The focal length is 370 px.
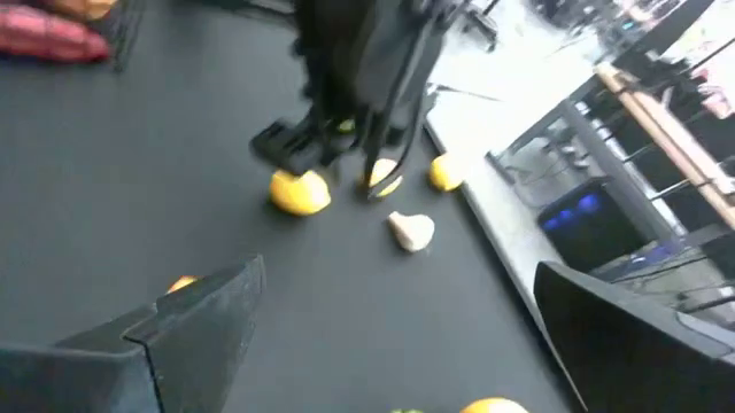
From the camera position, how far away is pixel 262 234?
41.5 cm

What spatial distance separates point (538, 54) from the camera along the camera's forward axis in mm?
4973

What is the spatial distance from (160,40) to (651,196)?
283.4 cm

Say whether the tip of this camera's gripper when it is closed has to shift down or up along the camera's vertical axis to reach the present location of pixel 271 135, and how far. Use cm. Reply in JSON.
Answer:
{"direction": "up", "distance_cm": 7.8}

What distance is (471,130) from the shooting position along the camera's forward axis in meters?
2.83

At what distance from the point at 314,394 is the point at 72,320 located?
8.27 inches

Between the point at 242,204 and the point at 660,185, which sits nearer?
the point at 242,204

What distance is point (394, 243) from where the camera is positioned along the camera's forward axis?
514 mm

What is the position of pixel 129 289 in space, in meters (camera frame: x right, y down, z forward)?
(-0.208, 0.070, 0.318)

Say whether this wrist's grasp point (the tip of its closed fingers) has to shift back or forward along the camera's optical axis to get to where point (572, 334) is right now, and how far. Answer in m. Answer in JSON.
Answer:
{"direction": "back", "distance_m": 0.019}

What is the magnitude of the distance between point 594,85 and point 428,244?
2.70m

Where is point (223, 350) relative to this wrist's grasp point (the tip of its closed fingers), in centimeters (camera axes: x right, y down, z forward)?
(-4.3, 1.3, -2.6)

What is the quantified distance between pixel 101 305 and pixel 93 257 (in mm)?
45

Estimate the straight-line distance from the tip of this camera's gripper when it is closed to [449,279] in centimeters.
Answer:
44.5

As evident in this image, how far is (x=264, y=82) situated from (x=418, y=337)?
16.57 inches

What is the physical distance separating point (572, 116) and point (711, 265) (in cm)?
151.3

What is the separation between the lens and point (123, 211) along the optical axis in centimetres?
35.1

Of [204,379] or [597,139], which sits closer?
[204,379]

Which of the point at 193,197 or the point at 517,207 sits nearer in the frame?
the point at 193,197

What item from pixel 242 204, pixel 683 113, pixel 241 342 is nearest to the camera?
pixel 241 342

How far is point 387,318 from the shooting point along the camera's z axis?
0.44 metres

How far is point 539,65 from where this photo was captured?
15.430ft

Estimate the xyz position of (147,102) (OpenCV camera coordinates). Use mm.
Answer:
(-258, -124, 428)

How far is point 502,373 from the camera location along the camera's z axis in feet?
1.61

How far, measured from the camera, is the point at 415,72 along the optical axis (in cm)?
24.1

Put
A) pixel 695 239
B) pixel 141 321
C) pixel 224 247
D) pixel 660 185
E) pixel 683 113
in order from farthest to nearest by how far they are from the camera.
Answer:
1. pixel 683 113
2. pixel 660 185
3. pixel 695 239
4. pixel 224 247
5. pixel 141 321

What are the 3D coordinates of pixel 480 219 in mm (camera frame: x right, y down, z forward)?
(188, 18, 630)
